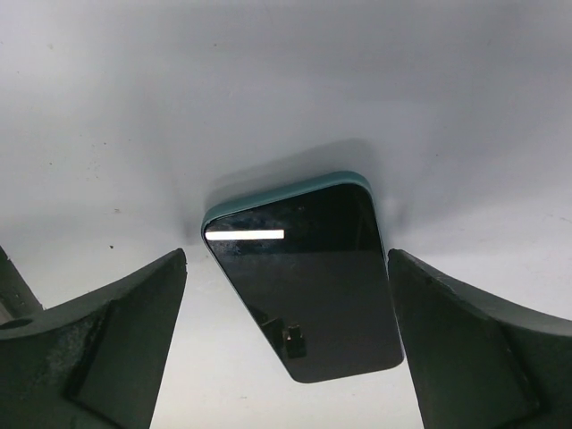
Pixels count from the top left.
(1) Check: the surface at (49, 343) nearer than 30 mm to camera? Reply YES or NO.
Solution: NO
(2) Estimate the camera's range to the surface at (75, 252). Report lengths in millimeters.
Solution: 157 mm or so.
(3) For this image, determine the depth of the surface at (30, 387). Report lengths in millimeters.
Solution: Looks like 61 mm.
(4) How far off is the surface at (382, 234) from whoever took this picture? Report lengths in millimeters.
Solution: Somewhere near 156 mm.
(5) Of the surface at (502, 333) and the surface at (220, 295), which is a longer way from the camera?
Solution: That would be the surface at (220, 295).
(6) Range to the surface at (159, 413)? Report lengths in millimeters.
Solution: Looks like 255 mm.
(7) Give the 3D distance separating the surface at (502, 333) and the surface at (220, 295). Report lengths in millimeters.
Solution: About 135 mm.
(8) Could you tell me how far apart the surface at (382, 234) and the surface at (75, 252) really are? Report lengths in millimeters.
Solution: Just about 139 mm.
